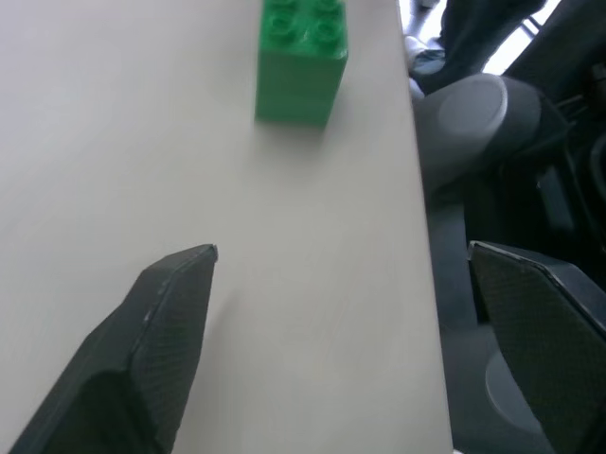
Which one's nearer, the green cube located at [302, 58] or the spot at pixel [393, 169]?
The green cube located at [302, 58]
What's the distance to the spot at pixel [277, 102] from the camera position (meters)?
0.142 meters
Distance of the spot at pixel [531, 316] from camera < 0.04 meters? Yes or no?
No
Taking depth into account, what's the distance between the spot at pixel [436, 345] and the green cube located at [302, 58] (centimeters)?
10.6 centimeters
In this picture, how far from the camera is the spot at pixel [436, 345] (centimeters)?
12.5 centimeters
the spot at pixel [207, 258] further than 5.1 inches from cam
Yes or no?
No
